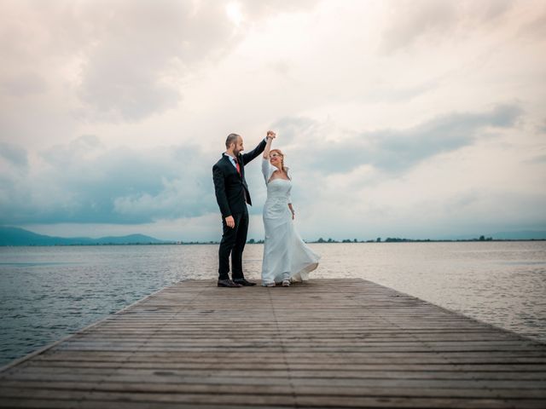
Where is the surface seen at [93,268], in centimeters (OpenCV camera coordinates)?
(-2109, 756, 4688)

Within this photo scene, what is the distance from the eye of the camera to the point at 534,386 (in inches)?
99.5

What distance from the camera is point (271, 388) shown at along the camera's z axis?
2.50m

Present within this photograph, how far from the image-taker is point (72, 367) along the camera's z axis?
9.61 feet

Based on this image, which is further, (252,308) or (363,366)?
(252,308)

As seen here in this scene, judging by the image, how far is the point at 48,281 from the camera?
30.2 metres

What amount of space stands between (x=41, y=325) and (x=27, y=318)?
80.7 inches

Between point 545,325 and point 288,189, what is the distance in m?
11.4

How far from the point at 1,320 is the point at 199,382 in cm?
1528

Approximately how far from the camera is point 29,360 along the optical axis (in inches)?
122

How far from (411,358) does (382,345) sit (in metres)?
0.40

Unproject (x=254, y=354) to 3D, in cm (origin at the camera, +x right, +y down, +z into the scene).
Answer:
(-15, 122, 325)

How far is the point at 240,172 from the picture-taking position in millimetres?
7621

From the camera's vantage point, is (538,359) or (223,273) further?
(223,273)

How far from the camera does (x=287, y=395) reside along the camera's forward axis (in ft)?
7.86

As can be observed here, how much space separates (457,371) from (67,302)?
19148 millimetres

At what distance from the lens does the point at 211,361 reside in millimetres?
3057

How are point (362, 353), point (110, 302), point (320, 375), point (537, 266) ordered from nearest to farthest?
point (320, 375), point (362, 353), point (110, 302), point (537, 266)

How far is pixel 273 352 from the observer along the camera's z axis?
10.8ft

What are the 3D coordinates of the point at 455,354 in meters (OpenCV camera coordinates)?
(1.47, 1.21, 3.21)

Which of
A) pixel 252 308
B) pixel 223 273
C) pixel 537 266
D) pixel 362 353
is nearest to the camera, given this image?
pixel 362 353

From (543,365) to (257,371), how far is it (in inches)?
82.7
